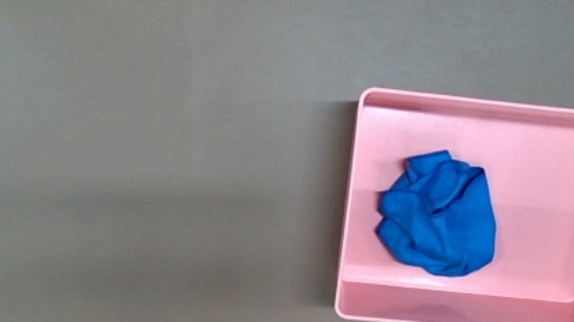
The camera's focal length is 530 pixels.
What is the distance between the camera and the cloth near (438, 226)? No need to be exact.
About 62 cm
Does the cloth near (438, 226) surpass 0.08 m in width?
Yes
